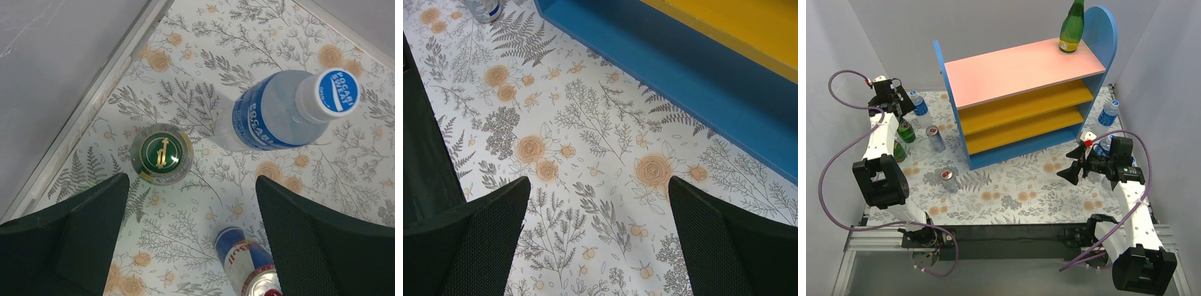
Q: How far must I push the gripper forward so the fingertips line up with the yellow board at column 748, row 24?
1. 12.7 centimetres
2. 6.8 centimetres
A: 1. 12.7 centimetres
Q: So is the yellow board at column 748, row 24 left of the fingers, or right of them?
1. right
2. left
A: 1. right
